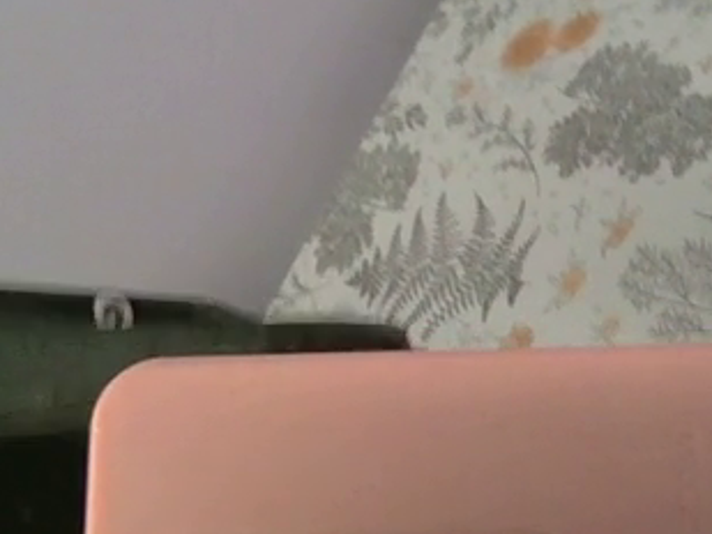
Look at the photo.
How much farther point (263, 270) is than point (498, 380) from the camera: 70.0 cm.
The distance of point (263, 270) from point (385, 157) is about 14.0 cm.
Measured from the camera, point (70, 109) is 68.0 cm away.
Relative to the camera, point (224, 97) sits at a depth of 73.3 cm.
